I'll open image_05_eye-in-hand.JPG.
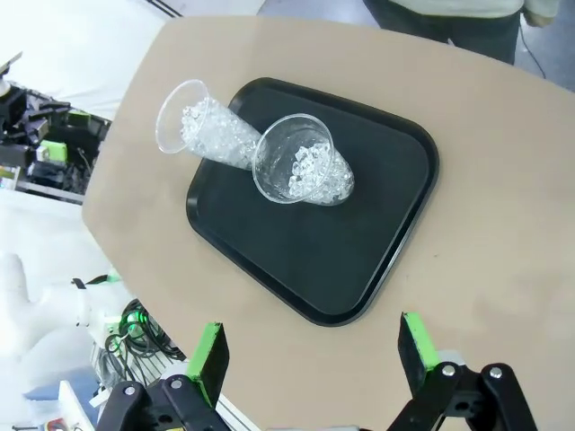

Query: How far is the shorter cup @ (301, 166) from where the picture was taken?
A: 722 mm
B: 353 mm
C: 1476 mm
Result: B
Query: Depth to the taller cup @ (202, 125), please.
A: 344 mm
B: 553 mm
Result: A
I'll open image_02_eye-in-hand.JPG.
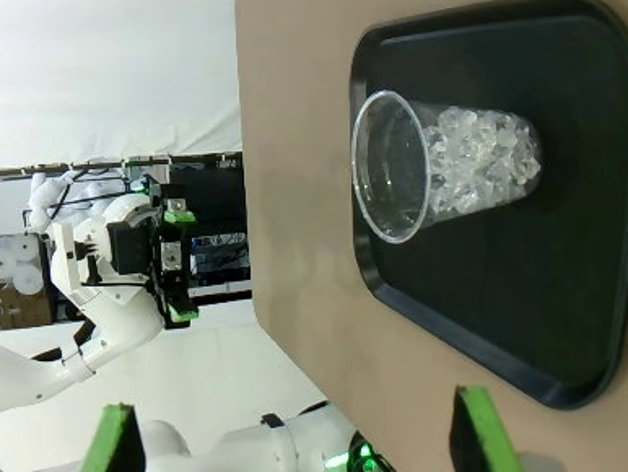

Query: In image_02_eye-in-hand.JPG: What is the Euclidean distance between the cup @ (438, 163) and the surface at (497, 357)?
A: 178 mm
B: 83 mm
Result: A
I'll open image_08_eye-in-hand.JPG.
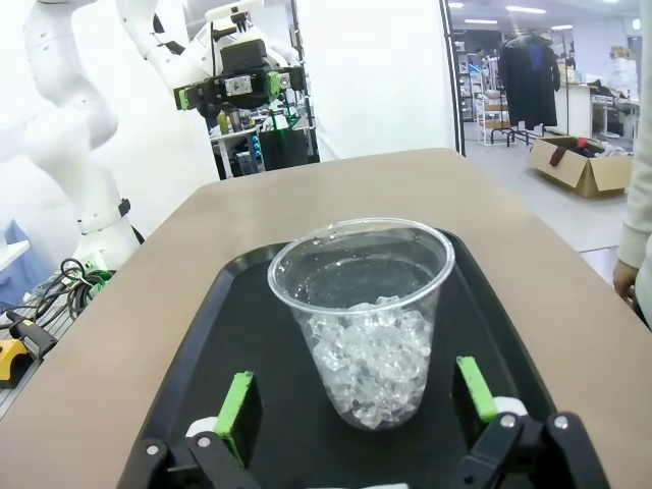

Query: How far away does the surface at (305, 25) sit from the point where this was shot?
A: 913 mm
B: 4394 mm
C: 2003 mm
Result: C
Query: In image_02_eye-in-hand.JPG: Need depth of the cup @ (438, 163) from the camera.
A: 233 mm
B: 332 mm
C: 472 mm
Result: B
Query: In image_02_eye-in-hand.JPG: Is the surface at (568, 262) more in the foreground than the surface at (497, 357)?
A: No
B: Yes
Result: B
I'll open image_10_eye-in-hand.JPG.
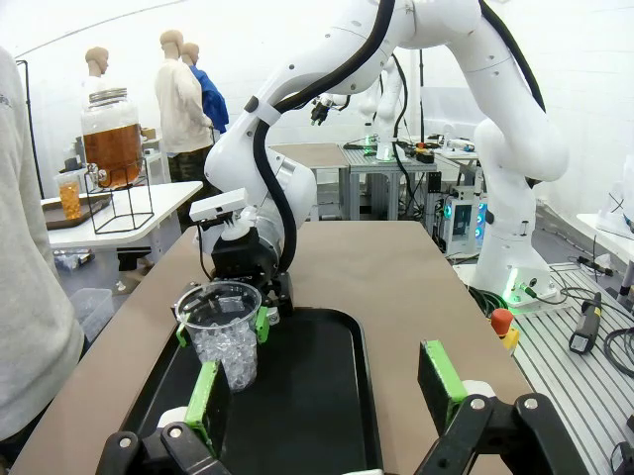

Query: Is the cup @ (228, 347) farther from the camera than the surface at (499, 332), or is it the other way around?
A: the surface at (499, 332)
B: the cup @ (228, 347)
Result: A
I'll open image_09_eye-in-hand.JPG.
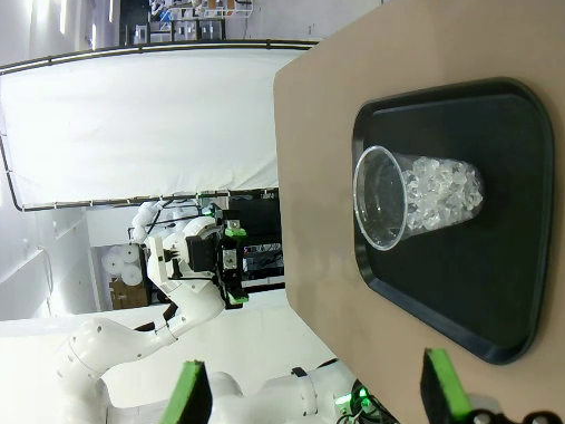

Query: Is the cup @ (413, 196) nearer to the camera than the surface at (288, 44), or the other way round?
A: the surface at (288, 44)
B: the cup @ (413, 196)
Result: B
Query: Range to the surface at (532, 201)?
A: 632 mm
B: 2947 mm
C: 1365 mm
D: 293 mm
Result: D
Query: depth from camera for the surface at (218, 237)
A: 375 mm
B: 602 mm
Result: B
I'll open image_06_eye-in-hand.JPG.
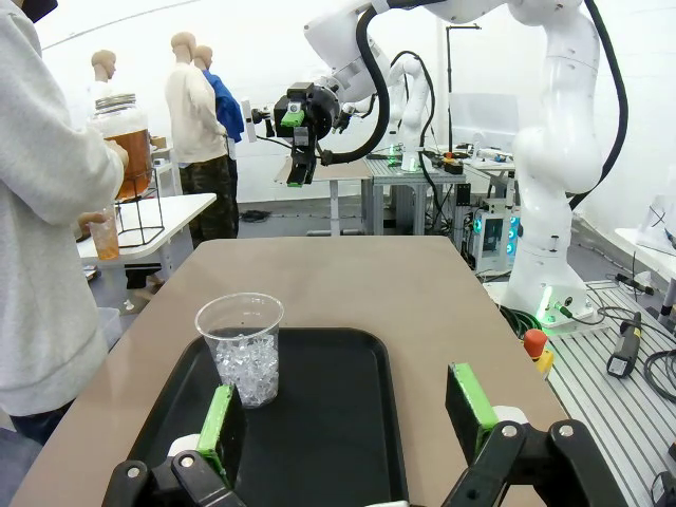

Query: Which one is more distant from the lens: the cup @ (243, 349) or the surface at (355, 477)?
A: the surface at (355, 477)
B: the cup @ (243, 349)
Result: B
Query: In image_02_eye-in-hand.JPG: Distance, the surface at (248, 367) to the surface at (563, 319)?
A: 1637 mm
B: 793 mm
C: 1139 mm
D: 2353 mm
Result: A
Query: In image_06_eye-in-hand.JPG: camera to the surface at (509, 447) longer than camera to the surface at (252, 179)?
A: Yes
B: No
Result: B
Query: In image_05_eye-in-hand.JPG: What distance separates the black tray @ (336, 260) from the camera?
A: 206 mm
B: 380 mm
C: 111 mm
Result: B
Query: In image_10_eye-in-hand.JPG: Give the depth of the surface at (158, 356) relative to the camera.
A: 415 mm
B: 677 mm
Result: A
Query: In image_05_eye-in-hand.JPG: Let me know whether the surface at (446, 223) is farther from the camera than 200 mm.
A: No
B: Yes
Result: B
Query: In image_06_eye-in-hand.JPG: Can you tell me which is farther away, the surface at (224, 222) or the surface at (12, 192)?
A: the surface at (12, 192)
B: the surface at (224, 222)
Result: B
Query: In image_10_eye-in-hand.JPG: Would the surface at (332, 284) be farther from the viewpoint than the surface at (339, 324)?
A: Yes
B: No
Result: A
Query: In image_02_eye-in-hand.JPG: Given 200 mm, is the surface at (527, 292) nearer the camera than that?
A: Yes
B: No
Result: B
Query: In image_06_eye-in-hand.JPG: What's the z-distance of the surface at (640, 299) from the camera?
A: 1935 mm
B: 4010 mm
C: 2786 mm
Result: A
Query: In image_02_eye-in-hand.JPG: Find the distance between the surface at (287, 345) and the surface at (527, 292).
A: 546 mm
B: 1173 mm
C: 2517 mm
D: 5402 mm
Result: A
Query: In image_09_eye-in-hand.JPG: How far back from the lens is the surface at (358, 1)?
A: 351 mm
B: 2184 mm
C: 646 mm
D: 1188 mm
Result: B
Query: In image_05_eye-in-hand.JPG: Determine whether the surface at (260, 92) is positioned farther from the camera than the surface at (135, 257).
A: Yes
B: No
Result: B
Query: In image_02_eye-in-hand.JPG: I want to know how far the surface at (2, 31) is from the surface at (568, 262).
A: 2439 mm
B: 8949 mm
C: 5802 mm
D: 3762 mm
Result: A
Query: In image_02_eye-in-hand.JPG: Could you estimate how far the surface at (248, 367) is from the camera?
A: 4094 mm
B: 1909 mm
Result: B
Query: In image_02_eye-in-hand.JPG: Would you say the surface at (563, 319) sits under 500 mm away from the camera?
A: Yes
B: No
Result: A
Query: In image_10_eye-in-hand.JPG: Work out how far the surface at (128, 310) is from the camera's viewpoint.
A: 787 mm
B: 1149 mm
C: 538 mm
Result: C
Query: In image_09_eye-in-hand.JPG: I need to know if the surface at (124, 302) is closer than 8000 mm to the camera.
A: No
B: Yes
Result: B
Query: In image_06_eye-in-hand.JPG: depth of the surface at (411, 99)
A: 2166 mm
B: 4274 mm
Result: A
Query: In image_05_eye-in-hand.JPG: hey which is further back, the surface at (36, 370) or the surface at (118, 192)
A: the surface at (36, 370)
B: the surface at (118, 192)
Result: A
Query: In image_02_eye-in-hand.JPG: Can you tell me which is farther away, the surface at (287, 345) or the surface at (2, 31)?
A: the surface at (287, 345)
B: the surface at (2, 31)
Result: B
